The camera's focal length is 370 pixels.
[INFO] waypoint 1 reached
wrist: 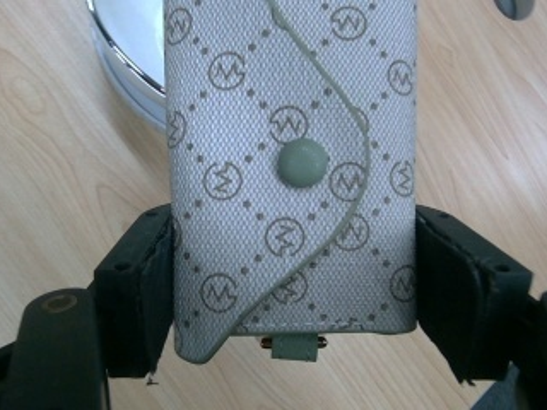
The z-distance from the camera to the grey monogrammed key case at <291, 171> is 0.08m.
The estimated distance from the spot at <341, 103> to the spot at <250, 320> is 0.05m.
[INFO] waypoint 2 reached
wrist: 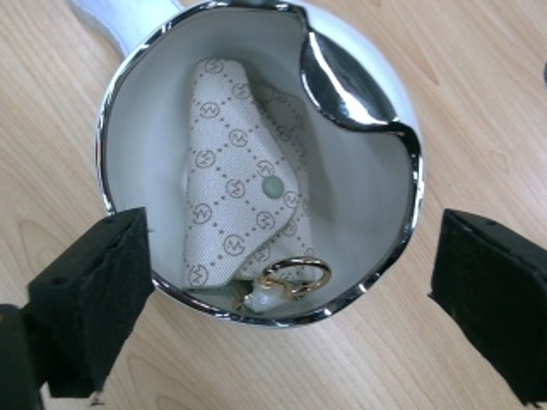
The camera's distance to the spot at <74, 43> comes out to 0.22m.
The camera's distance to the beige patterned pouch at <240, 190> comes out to 0.16m.
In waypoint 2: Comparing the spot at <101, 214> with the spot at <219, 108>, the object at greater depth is the spot at <101, 214>.
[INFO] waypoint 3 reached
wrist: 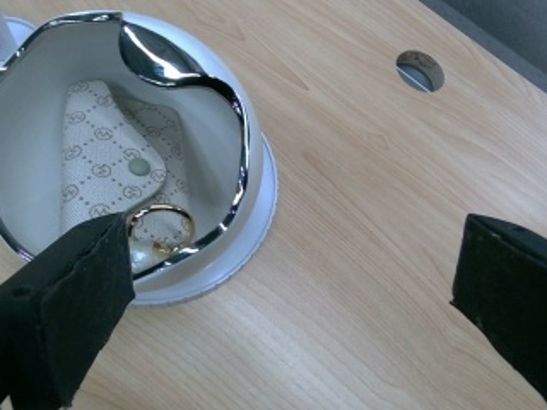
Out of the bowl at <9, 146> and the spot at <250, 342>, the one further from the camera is the spot at <250, 342>.
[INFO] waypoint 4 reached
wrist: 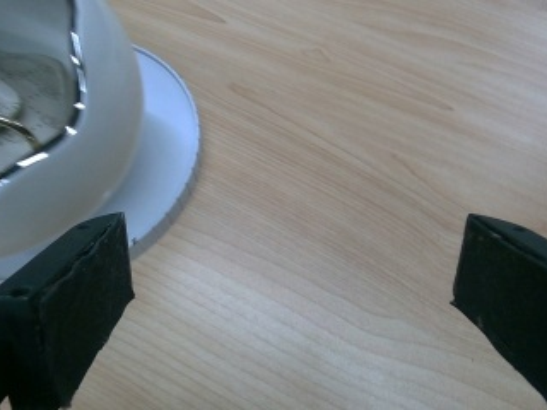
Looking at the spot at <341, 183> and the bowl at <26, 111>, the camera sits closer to the bowl at <26, 111>.
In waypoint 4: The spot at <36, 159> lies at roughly 0.11m from the camera.
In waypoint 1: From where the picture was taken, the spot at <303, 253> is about 0.08m away.
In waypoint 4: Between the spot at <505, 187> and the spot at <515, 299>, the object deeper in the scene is the spot at <505, 187>.
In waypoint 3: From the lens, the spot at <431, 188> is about 0.31m away.
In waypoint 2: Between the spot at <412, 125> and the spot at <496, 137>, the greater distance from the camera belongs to the spot at <496, 137>.
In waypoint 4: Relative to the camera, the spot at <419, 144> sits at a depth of 0.24m.
